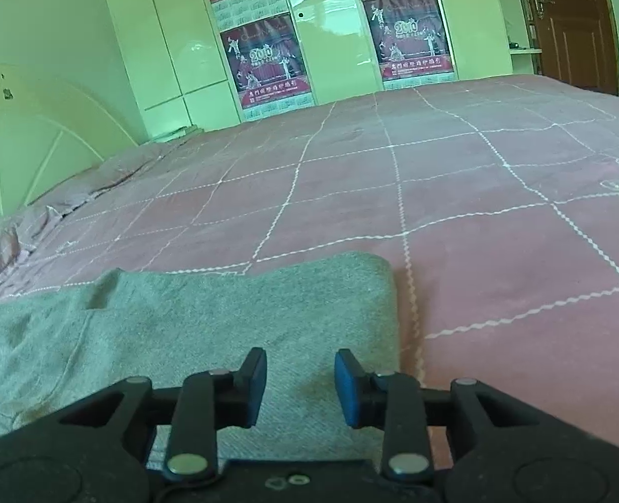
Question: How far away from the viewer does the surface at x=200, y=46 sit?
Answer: 1.70 meters

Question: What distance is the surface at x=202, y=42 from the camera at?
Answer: 1.68 meters

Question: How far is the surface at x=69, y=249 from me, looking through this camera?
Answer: 0.60 meters

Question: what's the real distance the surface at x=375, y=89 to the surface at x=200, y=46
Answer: 0.93 meters

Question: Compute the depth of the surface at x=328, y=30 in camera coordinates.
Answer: 1.63 meters

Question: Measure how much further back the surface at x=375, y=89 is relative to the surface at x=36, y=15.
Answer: 0.70 meters

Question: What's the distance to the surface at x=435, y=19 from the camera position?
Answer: 1.53 meters

